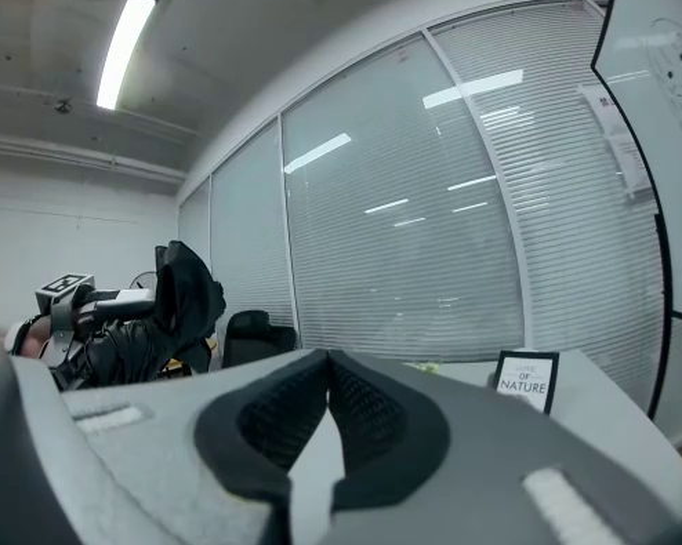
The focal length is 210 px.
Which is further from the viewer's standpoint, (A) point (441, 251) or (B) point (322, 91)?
(B) point (322, 91)

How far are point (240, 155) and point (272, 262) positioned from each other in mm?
1087

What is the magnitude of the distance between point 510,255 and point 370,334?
0.667 m

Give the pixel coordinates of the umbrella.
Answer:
(184,297)

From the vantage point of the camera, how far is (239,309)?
1.532 metres

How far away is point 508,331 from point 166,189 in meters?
3.963

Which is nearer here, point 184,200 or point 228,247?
point 228,247

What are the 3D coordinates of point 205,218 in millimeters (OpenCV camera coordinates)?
(-1429, -539, 1885)

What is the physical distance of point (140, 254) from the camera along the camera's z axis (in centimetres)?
206.0

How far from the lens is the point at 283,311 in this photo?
1256 millimetres

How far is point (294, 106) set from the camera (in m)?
1.186

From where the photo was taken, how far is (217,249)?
1718mm

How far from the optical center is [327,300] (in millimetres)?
1089

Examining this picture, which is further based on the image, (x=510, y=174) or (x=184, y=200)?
(x=184, y=200)

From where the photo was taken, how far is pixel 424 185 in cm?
80.2

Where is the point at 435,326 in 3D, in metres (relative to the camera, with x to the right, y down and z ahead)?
(0.383, 0.224, 0.812)

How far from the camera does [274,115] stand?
1.278 m

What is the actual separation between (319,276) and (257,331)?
493mm
